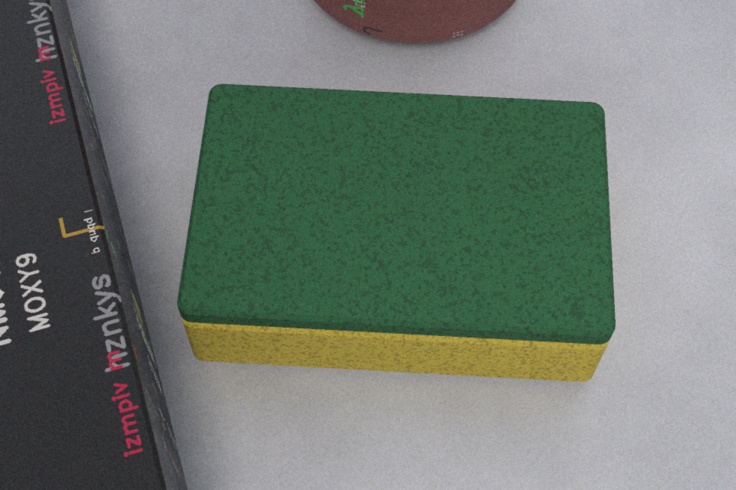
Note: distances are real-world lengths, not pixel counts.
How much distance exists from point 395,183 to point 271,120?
3.4cm

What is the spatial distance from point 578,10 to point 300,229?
0.388 feet

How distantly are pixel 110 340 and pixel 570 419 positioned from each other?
0.111 m

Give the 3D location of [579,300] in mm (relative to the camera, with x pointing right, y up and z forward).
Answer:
(45, -12, 244)

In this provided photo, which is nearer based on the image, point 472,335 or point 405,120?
point 472,335

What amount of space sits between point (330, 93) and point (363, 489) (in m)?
0.093

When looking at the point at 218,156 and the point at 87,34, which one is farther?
the point at 87,34

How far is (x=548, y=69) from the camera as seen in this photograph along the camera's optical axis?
1.017 feet

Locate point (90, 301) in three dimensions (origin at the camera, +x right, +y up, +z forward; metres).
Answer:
(-0.051, -0.010, 0.210)

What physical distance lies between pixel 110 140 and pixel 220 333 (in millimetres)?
75

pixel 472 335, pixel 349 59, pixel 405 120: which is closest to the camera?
pixel 472 335

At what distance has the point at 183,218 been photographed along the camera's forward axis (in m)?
0.287

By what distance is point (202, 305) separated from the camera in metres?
0.243

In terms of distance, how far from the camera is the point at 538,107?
269 millimetres

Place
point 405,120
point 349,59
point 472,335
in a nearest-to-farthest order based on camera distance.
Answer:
1. point 472,335
2. point 405,120
3. point 349,59

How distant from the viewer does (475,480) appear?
0.255 metres

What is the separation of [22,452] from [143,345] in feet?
0.153

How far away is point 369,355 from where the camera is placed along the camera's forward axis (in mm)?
257

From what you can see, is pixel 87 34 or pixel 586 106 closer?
pixel 586 106

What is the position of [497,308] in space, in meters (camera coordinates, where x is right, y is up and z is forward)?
(0.028, -0.014, 0.243)

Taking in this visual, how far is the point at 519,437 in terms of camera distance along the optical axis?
26.0 cm

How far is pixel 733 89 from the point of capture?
30.7cm

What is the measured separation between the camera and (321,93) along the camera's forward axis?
0.270m
